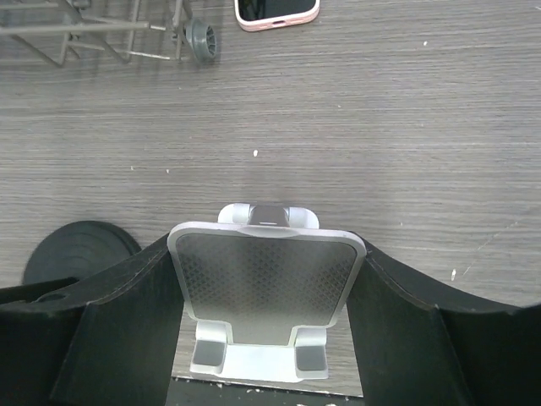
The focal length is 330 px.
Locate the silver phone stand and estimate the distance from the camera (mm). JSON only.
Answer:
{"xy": [266, 280], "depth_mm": 121}

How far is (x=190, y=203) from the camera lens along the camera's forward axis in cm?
28.7

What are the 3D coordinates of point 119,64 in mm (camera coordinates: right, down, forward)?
(-147, -133, 316)

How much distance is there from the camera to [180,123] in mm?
299

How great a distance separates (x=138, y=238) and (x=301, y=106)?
7.19 inches

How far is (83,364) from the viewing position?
0.066 meters

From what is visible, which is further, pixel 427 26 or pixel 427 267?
pixel 427 26

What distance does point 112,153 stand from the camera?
0.304 metres

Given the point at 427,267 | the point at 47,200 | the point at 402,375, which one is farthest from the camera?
the point at 47,200

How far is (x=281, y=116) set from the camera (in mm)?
288

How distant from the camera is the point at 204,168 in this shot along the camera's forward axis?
29.0cm

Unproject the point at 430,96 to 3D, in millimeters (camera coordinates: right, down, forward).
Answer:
(132, -88, 274)

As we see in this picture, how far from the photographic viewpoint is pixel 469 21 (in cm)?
27.9

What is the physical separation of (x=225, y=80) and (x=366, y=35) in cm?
13.1

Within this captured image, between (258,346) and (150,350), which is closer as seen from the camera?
(150,350)

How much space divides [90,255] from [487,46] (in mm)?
374

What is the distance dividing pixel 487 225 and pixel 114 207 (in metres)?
0.311

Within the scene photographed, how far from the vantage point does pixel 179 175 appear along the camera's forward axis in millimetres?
292
